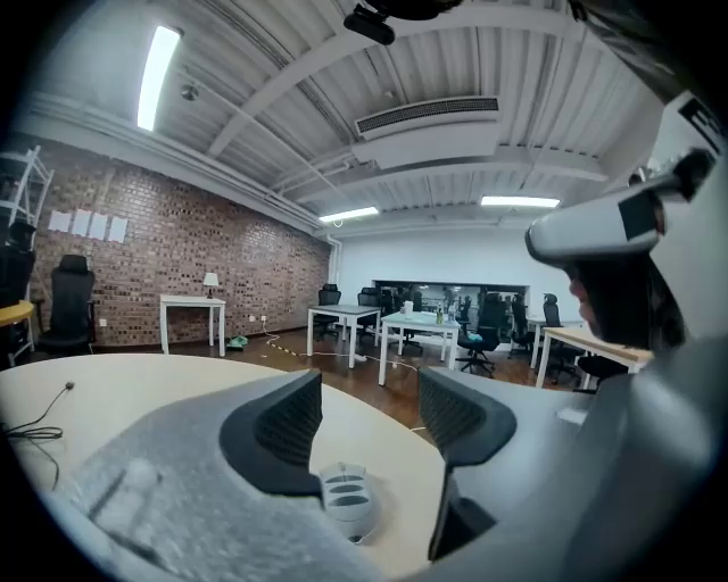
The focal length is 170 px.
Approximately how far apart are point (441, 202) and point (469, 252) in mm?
1226

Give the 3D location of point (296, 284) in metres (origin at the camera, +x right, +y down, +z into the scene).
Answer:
(-1.650, -0.038, 3.801)

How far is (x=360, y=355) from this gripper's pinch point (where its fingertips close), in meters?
2.773

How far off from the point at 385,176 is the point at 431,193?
1234 millimetres

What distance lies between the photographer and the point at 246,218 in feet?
8.415

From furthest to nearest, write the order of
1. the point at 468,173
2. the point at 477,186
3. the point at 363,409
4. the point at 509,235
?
1. the point at 509,235
2. the point at 477,186
3. the point at 468,173
4. the point at 363,409

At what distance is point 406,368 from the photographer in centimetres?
225.2

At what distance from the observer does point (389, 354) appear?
2827 millimetres

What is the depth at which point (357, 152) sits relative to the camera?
5.681ft

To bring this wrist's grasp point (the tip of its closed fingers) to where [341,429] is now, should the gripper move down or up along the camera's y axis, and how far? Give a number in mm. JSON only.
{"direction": "down", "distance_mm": 221}

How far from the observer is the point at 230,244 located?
236.2 centimetres

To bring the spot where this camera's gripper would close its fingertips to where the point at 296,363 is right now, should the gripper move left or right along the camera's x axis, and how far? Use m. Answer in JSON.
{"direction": "left", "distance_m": 0.978}

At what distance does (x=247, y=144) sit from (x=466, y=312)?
4.912 meters

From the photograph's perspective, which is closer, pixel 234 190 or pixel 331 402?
pixel 331 402

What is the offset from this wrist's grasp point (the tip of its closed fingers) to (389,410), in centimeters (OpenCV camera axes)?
(18.7, 104.8, 119.9)

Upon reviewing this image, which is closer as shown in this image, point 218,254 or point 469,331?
point 218,254

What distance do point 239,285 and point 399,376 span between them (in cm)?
293.3

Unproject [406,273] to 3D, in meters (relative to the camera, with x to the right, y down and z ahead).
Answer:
(0.922, -0.307, 3.963)

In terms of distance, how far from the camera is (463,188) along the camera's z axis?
8.477ft

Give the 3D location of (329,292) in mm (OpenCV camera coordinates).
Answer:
(-843, 140, 3727)

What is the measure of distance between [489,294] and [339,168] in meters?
2.792

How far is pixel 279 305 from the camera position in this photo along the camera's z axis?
3.380 metres

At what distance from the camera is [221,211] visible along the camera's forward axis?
6.999 feet

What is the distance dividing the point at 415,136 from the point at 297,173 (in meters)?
1.792

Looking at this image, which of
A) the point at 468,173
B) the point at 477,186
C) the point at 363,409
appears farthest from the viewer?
the point at 477,186

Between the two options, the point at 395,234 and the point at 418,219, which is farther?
the point at 395,234

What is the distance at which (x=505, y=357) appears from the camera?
2479 mm
